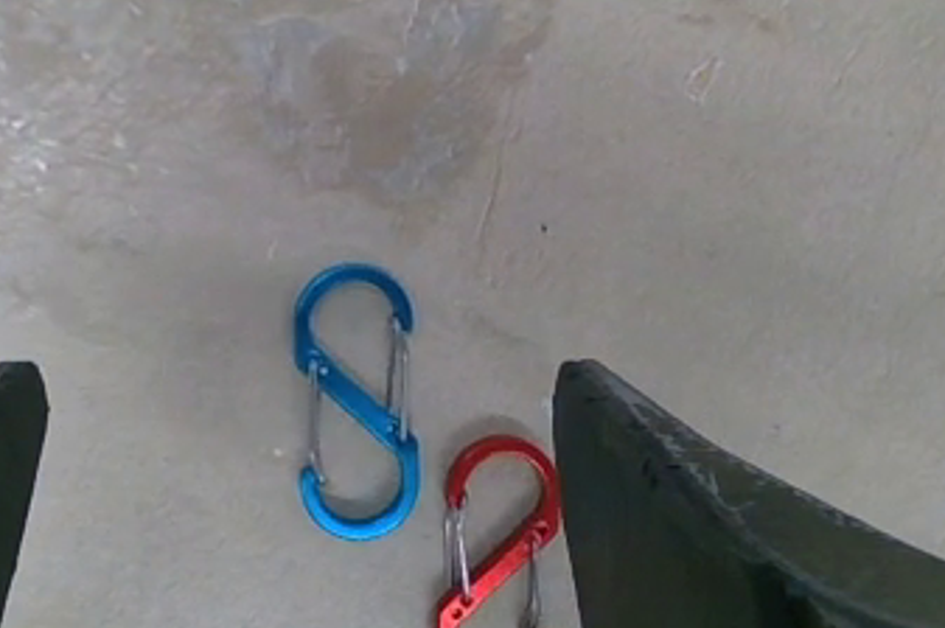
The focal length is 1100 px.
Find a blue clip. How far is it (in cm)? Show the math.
Pixel: (382, 419)
Endpoints: (351, 264), (362, 538)
Apparent size = sqrt((362 - 351)^2 + (538 - 264)^2) = 274 px
True size: about 5.2 cm
Distance from the camera = focal length * true size / apparent size = 1100 * 5.2 / 274 = 20.9 cm
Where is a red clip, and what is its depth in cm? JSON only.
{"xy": [539, 528], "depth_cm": 21.1}
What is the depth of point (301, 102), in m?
0.205
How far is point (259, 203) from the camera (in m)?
0.205
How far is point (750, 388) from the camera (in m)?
0.218
